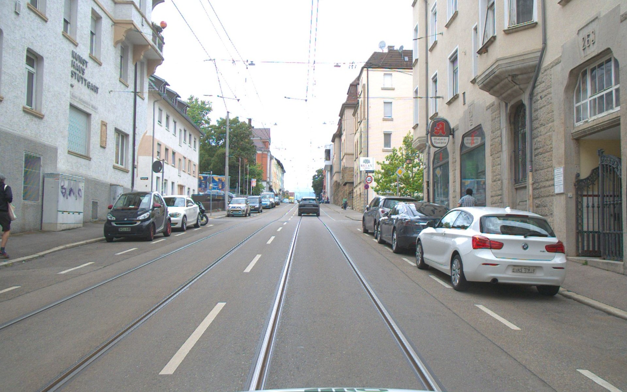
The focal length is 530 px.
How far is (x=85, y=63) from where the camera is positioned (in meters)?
20.8

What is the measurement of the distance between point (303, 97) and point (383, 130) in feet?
113

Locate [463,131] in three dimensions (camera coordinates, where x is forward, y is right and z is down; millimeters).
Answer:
(20845, 5732, -2303)

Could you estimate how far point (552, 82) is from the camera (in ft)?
43.8

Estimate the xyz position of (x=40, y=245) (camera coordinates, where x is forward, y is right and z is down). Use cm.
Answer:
(1440, -758, 137)

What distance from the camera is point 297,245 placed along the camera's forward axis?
1602cm

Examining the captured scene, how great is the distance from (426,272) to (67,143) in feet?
47.6

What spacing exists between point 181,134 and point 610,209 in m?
47.1

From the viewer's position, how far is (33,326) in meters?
6.10

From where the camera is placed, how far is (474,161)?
2038cm

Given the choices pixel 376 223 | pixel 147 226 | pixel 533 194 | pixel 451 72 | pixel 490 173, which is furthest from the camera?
pixel 451 72

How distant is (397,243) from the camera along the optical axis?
15.1 metres

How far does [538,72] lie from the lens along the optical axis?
1402 centimetres

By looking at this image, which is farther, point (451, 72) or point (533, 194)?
point (451, 72)

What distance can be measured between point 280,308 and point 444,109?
1821cm

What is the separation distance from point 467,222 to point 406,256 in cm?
403

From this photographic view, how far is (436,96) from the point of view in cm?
2377

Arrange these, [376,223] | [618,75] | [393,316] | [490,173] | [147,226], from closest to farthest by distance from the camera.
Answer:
[393,316]
[618,75]
[147,226]
[490,173]
[376,223]

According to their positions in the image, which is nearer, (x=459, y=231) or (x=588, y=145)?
(x=459, y=231)

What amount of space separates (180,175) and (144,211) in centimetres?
3759

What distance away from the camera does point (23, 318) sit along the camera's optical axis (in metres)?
6.47

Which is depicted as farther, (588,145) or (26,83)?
(26,83)

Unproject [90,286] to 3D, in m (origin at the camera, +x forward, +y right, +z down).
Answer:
(8.57, -3.71, 1.46)
